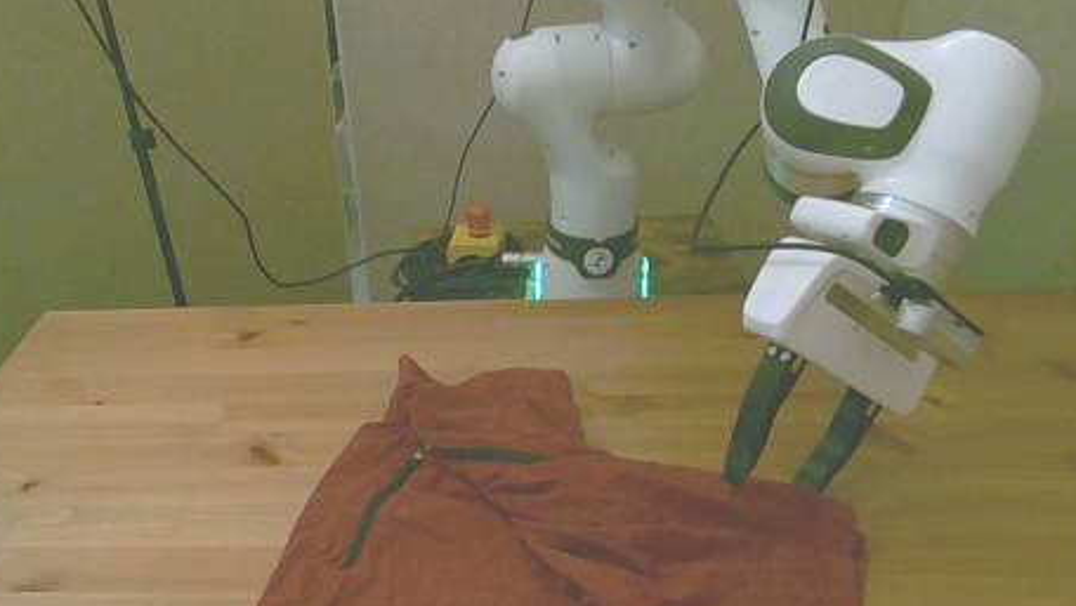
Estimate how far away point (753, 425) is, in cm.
64.2
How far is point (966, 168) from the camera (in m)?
0.61
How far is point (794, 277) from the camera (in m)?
0.60
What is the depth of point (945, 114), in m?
0.62
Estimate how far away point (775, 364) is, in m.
0.63
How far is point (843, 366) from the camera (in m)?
0.65
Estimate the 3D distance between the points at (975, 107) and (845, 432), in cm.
24.1
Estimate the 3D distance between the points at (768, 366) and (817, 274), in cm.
7.7
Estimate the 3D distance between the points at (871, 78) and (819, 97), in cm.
3.4
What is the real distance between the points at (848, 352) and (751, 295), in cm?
8.7
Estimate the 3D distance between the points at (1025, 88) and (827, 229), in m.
0.16
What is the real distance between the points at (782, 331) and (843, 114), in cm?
16.0
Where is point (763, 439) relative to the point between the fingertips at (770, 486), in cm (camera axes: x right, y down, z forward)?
-1.8, -3.8, -4.0
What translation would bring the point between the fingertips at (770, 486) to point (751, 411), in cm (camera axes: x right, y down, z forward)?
-2.5, -5.7, -3.3
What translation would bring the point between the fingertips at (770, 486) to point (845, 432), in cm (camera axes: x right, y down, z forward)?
6.0, -3.9, 1.1
